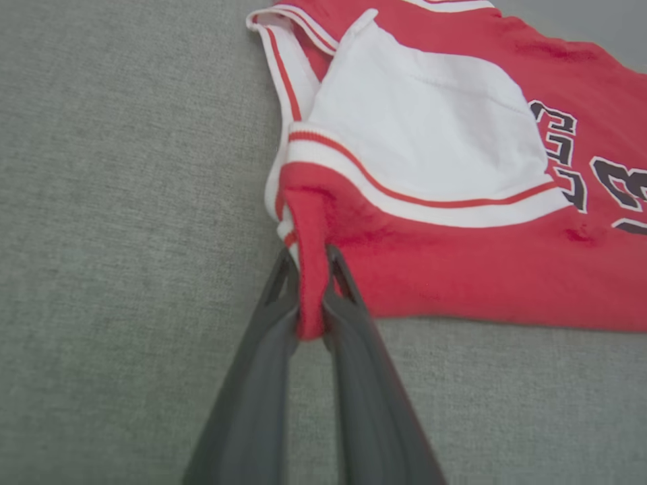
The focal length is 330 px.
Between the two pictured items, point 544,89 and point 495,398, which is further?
point 544,89

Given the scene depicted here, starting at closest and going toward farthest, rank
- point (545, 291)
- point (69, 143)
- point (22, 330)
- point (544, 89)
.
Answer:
point (22, 330) → point (69, 143) → point (545, 291) → point (544, 89)

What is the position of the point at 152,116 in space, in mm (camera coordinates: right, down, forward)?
(-75, -56, 142)

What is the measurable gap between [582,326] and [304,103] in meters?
0.175

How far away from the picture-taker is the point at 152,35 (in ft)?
0.522

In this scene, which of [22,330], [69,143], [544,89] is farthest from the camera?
[544,89]

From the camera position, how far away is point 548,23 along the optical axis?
28.7 cm

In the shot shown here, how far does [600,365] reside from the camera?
0.532 feet

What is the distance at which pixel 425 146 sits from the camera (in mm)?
161

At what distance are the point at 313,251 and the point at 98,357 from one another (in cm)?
8.7

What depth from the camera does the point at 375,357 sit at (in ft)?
0.224

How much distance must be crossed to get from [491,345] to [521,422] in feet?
0.110

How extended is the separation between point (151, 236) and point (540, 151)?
19.6cm

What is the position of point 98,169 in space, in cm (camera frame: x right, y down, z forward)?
(-9.0, -2.9, 12.8)

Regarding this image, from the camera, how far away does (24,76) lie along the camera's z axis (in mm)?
134

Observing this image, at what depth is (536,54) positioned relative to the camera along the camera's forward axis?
0.798 feet

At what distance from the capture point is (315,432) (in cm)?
12.3

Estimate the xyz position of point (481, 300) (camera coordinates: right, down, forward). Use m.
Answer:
(0.069, 0.025, 0.145)

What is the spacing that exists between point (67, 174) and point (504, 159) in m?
0.200

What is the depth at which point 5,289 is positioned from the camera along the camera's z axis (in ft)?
0.360

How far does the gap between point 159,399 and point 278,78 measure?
0.471 ft

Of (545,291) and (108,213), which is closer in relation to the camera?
(108,213)

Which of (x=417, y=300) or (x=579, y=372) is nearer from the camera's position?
(x=417, y=300)
